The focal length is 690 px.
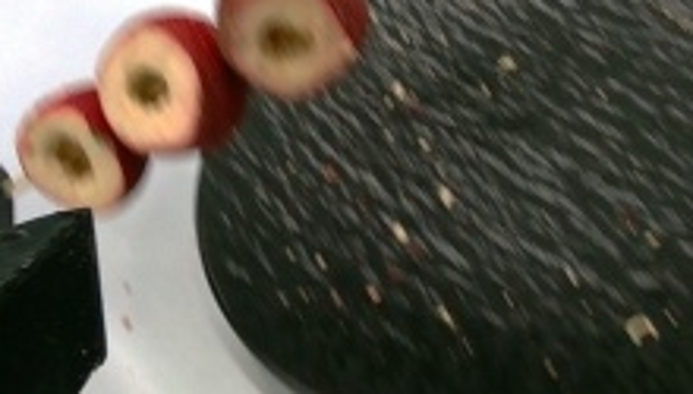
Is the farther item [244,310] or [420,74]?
[420,74]

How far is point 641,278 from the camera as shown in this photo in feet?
0.563

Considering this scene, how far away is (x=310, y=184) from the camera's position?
224mm

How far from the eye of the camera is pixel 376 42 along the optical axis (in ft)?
0.837

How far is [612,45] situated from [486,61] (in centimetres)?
4.1

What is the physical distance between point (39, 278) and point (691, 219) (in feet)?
0.523

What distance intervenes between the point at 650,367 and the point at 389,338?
6.3 centimetres

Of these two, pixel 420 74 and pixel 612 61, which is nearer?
pixel 612 61

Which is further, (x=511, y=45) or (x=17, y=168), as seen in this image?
(x=17, y=168)

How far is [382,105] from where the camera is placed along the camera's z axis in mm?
238

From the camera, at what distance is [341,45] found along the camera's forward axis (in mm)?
134

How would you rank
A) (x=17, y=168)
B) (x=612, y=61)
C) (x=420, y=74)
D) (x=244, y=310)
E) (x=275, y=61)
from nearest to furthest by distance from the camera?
1. (x=275, y=61)
2. (x=244, y=310)
3. (x=612, y=61)
4. (x=420, y=74)
5. (x=17, y=168)

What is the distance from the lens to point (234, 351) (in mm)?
211

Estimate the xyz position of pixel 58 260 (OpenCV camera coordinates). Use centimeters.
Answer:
(-3.4, 0.7, 8.2)

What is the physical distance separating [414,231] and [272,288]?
0.044 m

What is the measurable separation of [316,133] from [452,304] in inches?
3.27

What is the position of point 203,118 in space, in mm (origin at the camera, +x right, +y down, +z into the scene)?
(-30, -17, 145)

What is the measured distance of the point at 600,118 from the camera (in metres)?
0.207

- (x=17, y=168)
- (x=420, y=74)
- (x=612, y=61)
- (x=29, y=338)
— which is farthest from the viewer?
(x=17, y=168)

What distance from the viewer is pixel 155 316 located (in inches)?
9.01

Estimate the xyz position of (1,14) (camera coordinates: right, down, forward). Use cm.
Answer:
(-20.2, -10.7, 39.8)

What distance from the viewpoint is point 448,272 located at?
0.625ft

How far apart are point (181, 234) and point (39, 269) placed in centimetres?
17.0
